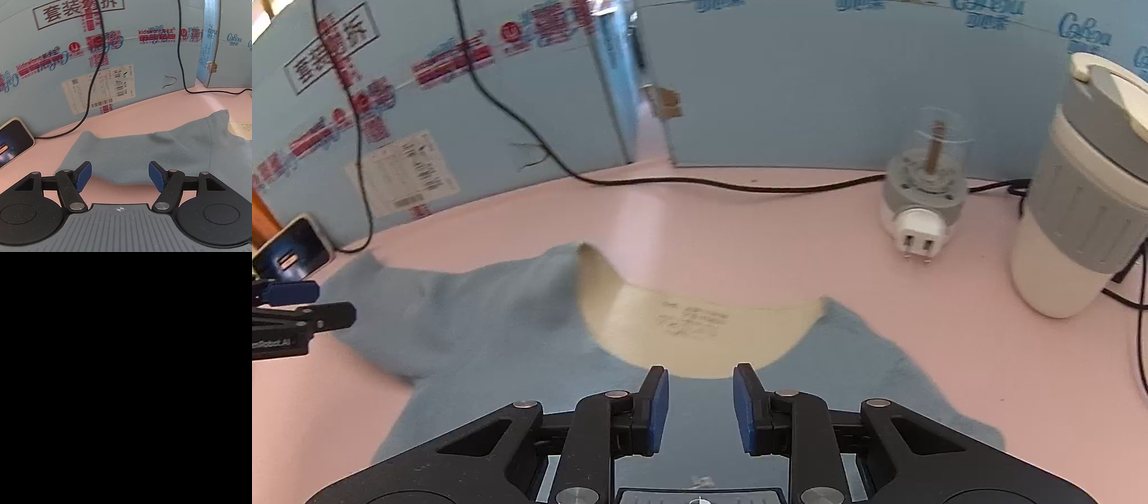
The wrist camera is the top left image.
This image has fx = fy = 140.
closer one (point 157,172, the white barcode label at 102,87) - Point 157,172.
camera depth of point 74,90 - 9.0 inches.
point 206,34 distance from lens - 9.8 inches.
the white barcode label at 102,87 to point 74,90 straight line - 2.0 inches.
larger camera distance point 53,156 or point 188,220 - Point 53,156.
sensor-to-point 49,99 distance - 8.6 inches.
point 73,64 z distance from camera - 7.7 inches.
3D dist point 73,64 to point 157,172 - 7.5 inches.
